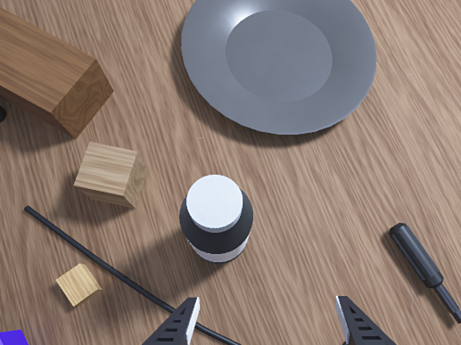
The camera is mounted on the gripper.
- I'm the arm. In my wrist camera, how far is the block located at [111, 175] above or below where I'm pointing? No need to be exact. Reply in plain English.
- In the tool frame, the up-or-down offset from the tool line to the block located at [111, 175] is 3 centimetres up.
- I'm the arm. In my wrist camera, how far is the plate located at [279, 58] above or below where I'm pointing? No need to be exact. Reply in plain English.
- In the tool frame, the up-or-down offset from the tool line to the plate is 12 centimetres up.
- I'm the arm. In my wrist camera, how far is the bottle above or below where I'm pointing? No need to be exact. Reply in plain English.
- In the tool frame, the up-or-down offset from the tool line to the bottle is 3 centimetres up.
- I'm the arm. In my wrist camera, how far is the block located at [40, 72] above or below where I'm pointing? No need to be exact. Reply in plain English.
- In the tool frame, the up-or-down offset from the tool line to the block located at [40, 72] is 10 centimetres up.
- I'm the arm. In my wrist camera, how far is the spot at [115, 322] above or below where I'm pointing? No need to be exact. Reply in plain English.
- In the tool frame, the up-or-down offset from the tool line to the spot at [115, 322] is 8 centimetres down.
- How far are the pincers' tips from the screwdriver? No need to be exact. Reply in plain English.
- From the end effector fingertips to the screwdriver it is 18 centimetres.
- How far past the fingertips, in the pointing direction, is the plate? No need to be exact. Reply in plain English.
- The axial distance from the jaws to the plate is 23 centimetres.
